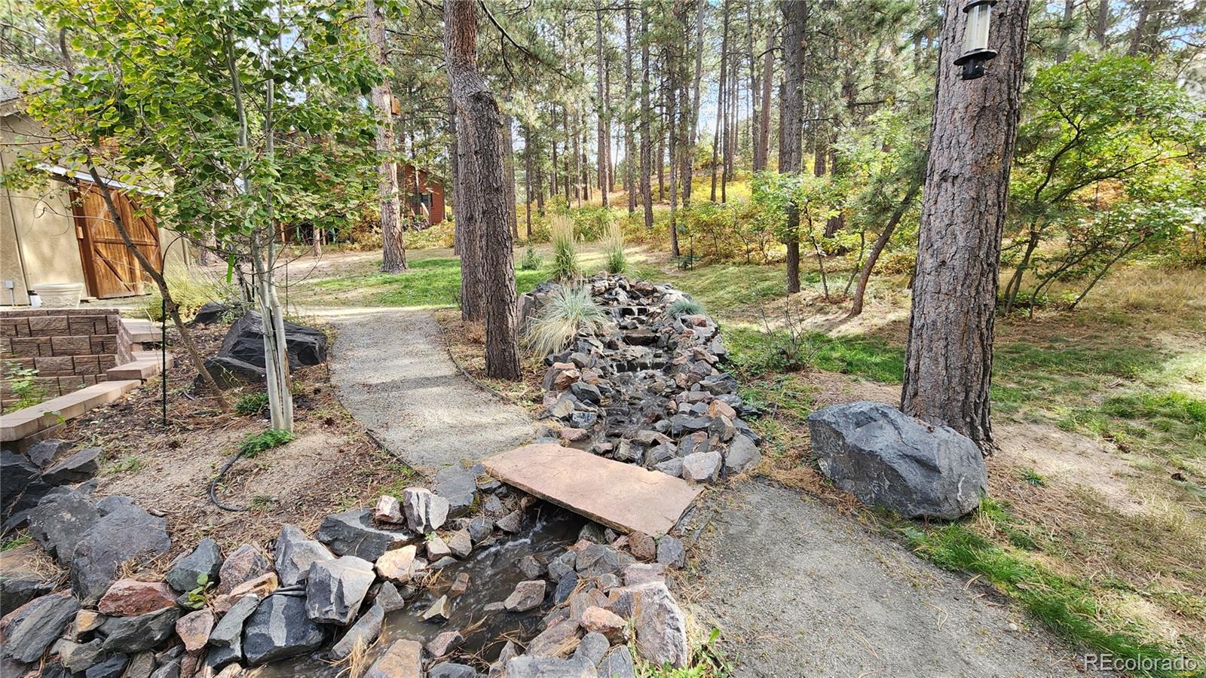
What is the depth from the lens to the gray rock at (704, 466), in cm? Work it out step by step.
Opposite edges: (682, 465), (722, 465)
Actual size across the line of sight ~ 22.3 cm
Size in pixels = 722 - 682 = 40 px
Focal length ~ 470 px
Depth = focal length * actual size / size in pixels = 470 * 22.3 / 40 = 262.0 cm
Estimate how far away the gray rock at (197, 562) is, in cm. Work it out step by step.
Opposite edges: (172, 588), (220, 547)
Actual size across the line of sight ~ 26.7 cm
Size in pixels = sqrt((220 - 172)**2 + (588 - 547)**2) = 63 px
Depth = focal length * actual size / size in pixels = 470 * 26.7 / 63 = 199.2 cm
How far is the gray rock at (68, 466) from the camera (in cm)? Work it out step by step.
Opposite edges: (42, 479), (101, 451)
Actual size across the line of sight ~ 36.8 cm
Size in pixels = sqrt((101 - 42)**2 + (479 - 451)**2) = 65 px
Depth = focal length * actual size / size in pixels = 470 * 36.8 / 65 = 266.1 cm
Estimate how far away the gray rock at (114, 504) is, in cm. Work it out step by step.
Opposite edges: (98, 512), (132, 498)
Actual size across the line of sight ~ 18.2 cm
Size in pixels = sqrt((132 - 98)**2 + (512 - 498)**2) = 37 px
Depth = focal length * actual size / size in pixels = 470 * 18.2 / 37 = 231.2 cm
